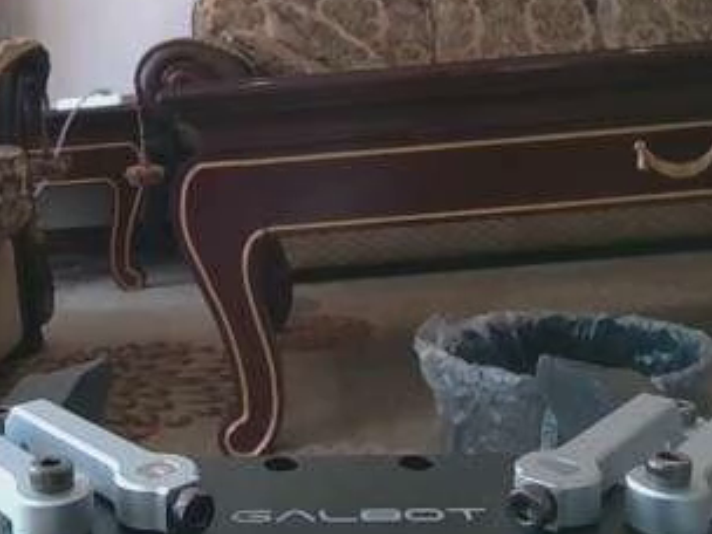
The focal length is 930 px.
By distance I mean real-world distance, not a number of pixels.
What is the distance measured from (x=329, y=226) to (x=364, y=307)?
90.7cm

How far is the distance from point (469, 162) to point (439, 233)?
118.6cm

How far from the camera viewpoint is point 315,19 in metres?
2.46

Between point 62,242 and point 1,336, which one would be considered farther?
point 62,242

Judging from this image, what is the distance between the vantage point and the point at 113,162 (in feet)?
7.99

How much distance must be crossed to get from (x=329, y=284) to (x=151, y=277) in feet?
1.84

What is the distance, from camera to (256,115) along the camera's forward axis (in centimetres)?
119.4

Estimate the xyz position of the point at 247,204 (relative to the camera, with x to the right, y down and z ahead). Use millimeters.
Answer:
(-146, -83, 1227)

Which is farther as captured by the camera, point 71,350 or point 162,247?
point 162,247

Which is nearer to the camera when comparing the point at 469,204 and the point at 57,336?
the point at 469,204

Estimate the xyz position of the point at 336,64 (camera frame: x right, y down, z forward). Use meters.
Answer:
(-0.054, -0.550, 2.474)

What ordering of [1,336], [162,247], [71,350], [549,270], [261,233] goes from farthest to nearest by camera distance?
[162,247], [549,270], [71,350], [1,336], [261,233]

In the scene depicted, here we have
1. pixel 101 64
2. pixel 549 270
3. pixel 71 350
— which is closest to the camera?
pixel 71 350

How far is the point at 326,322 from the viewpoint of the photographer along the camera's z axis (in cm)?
202.7

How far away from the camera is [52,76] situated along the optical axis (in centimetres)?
315.7

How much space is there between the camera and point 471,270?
248.2 cm

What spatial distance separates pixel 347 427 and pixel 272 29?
1386 millimetres

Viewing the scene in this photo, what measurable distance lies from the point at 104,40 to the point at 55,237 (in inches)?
28.58

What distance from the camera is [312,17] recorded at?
8.095ft

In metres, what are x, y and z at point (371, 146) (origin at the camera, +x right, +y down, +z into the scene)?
(0.019, -0.160, 1.220)

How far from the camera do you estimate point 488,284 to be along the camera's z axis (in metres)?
2.30

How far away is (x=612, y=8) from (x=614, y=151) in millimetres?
1914

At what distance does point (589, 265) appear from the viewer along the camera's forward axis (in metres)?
2.44
